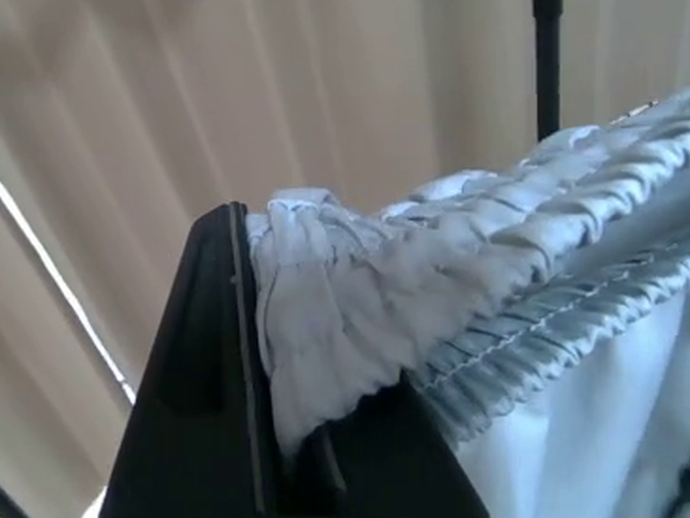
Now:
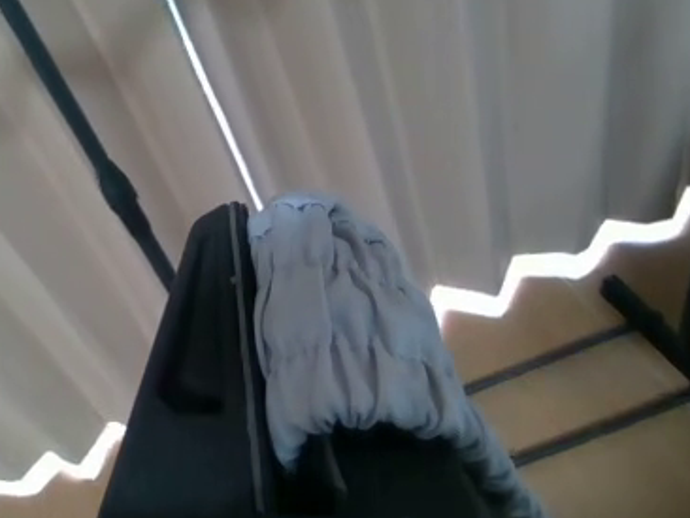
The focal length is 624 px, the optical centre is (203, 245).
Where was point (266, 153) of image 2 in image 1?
[74, 235]
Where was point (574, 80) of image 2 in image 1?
[404, 139]
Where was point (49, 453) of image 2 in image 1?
out of view
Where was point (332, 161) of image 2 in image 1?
[156, 239]
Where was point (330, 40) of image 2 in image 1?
[126, 103]
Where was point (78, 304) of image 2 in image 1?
out of view
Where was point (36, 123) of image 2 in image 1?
out of view
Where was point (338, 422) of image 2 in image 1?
on the gripper
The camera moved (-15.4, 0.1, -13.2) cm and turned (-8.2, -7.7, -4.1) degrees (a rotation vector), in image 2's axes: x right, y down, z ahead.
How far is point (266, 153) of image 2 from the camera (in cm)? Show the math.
Same point in image 1: (74, 235)
Lens distortion: small
With the camera's turn undone = (74, 235) rotated by (8.2, 7.7, 4.1) degrees = (163, 140)
Parallax in x = 163 − 266 = -103 px
Pixels from centre = 163 − 203 = -40 px
Depth = (focal length × move right − pixels from centre × move ahead) / parallax = (624 × (-15.4) − (-40) × (-13.2)) / (-103) = (-9609.6 − 528) / (-103) = -10137.6 / (-103) = 98.4 cm
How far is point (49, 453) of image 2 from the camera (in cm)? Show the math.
Same point in image 1: out of view, so can't triangulate
Depth ≈ 138.7 cm
